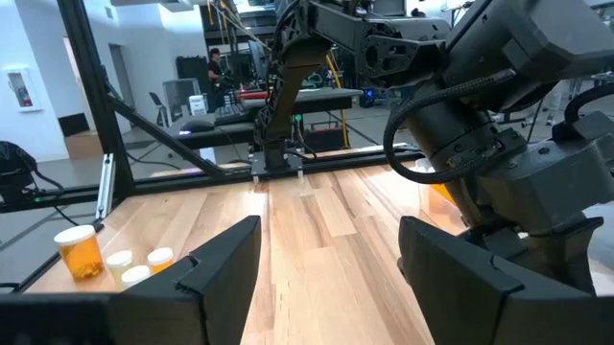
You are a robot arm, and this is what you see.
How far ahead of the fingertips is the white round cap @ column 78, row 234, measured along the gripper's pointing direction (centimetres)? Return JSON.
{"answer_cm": 26.1}

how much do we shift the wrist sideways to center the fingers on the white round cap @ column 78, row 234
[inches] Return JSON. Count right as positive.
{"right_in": -12.5}

